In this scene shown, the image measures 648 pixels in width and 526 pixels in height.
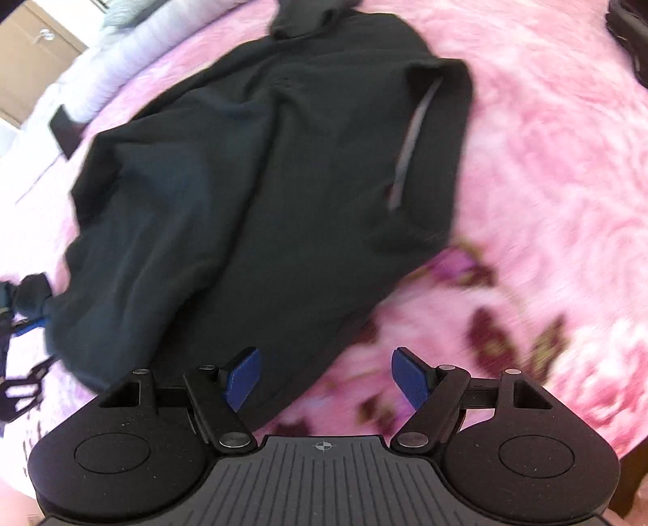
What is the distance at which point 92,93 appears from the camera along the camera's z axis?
1.700 ft

